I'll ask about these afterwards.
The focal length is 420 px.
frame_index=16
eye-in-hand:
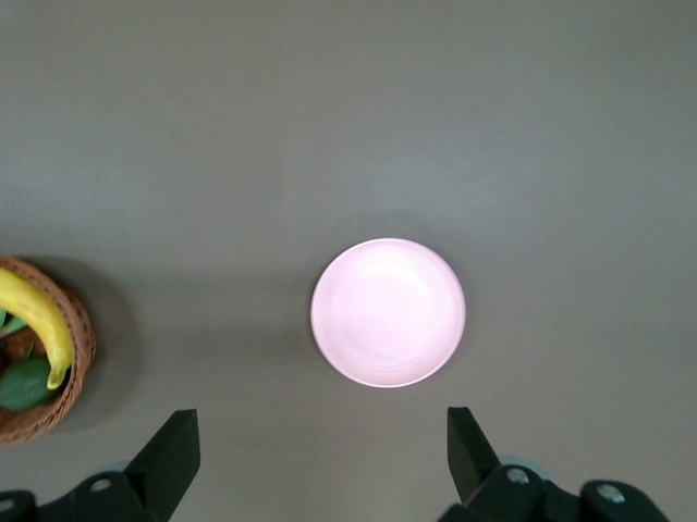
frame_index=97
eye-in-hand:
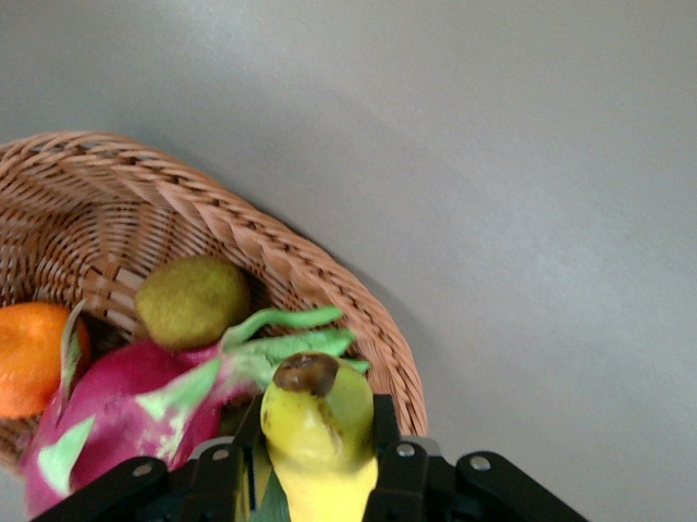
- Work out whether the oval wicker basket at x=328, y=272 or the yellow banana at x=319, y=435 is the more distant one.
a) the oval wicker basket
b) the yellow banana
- a)
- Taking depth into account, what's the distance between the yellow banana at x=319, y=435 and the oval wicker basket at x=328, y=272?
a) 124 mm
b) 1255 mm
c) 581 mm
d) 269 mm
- a)
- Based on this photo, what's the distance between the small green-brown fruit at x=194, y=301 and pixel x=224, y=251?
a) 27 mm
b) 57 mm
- b)
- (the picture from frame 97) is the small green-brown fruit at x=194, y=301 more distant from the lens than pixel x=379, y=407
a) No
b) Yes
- b)
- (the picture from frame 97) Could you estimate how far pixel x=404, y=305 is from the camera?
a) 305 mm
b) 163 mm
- a)
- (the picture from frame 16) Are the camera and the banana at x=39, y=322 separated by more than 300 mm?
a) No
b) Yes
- b)
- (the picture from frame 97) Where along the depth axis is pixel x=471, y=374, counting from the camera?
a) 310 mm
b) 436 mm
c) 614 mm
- a)
